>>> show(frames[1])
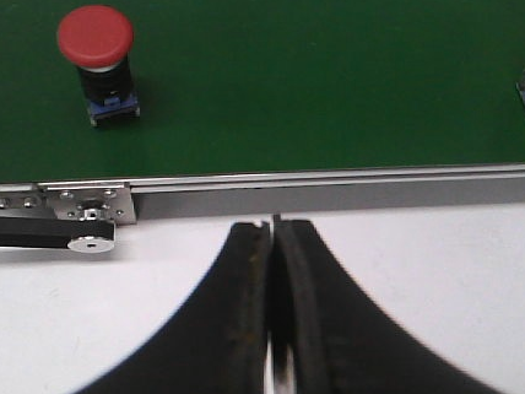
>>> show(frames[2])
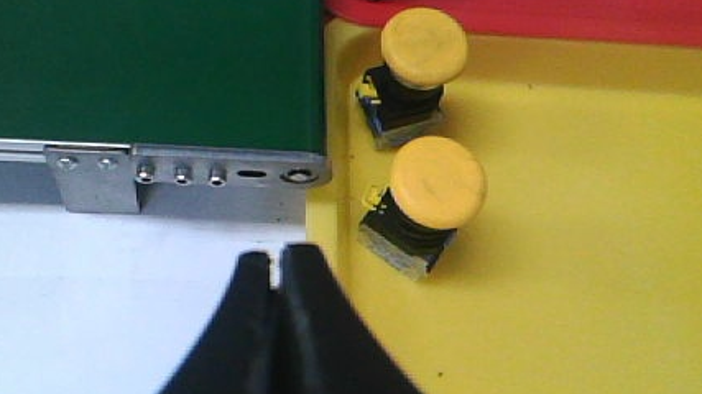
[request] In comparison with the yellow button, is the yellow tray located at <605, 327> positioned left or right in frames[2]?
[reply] right
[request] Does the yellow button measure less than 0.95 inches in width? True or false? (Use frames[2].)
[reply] false
